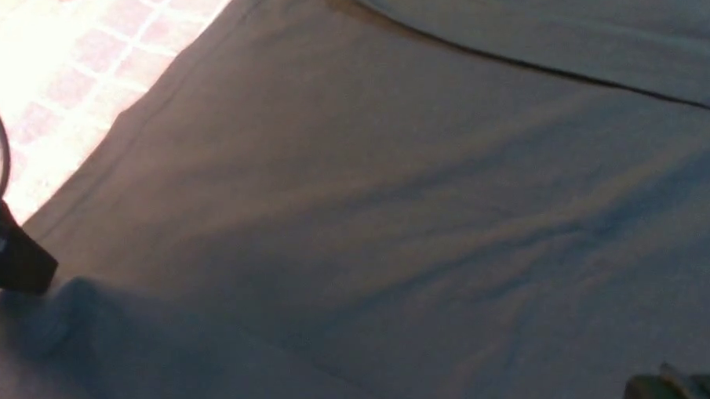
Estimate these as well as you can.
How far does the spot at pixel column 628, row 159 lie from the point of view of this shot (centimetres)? approximately 44.7 centimeters
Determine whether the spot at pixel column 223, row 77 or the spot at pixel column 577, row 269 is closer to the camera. the spot at pixel column 577, row 269
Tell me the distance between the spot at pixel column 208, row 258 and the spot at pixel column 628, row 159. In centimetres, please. approximately 27.6 centimeters
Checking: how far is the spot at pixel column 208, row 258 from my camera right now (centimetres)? approximately 46.1 centimeters
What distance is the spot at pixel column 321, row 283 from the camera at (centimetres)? approximately 42.9 centimeters
